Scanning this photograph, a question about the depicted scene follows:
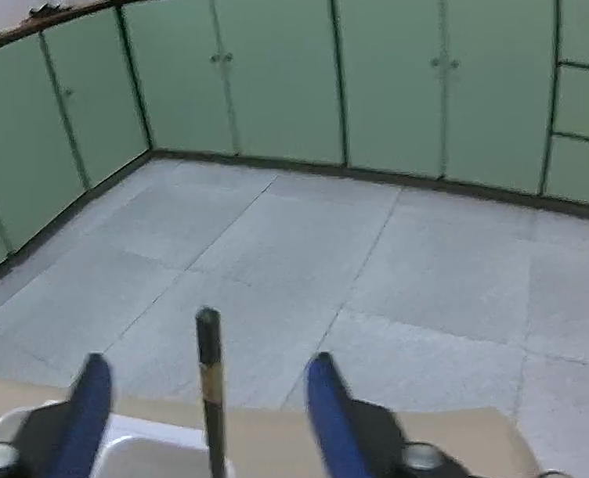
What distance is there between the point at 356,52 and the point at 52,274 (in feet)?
4.099

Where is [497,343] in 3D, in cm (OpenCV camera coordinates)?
(49.9, 24.5, 107.3)

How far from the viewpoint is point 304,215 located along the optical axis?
1611mm

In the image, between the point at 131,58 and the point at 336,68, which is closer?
the point at 336,68

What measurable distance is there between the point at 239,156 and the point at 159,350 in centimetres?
103.3

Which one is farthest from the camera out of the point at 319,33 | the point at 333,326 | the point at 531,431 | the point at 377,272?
the point at 319,33

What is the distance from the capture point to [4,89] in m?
1.334

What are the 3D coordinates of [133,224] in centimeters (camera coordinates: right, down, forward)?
(-57.7, -5.5, 166.7)

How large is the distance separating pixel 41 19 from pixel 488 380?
5.910 ft

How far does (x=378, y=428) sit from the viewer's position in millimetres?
86

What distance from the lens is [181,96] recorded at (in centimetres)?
189.9

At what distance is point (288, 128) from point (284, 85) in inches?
6.78

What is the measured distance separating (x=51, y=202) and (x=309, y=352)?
1129 mm

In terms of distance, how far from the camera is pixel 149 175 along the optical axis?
1999 mm

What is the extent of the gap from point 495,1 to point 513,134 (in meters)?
0.427

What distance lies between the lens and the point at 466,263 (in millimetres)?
1333

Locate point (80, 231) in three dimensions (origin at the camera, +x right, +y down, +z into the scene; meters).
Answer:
(-0.791, -0.032, 1.664)

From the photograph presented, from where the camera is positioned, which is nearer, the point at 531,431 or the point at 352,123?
the point at 531,431

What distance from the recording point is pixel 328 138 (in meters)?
1.746

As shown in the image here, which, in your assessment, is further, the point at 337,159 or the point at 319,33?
the point at 337,159

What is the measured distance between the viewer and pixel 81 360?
1.118 metres

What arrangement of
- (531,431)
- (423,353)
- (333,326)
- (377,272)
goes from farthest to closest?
1. (377,272)
2. (333,326)
3. (423,353)
4. (531,431)

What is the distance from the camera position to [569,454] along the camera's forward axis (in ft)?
2.614
